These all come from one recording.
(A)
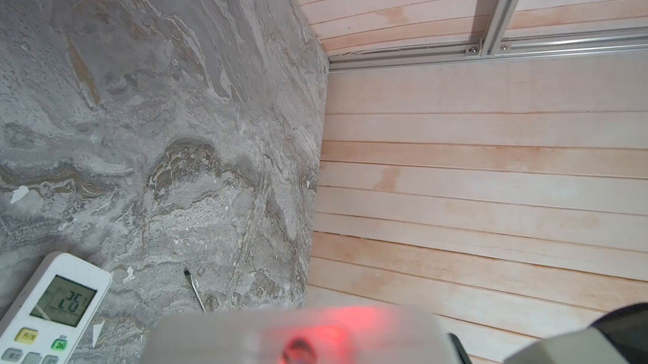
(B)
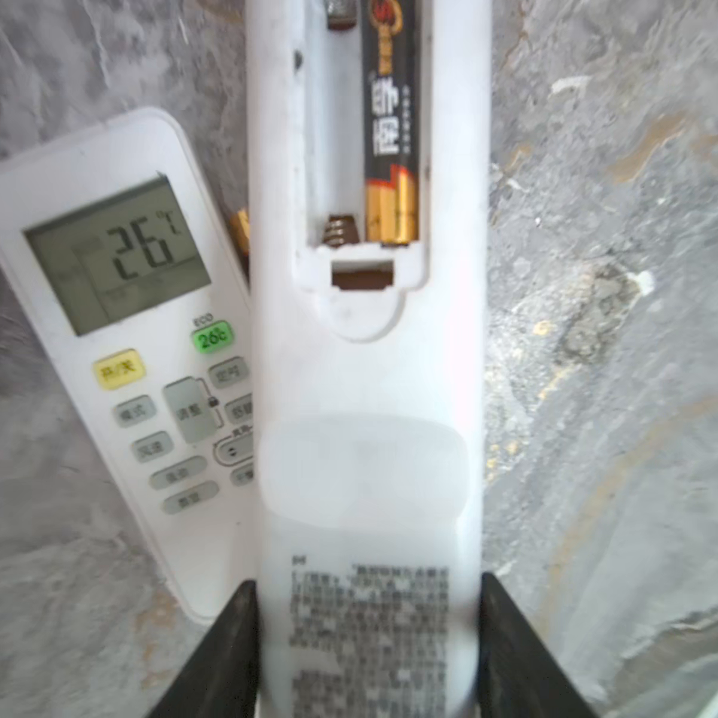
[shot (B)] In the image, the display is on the left.
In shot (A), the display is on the left.
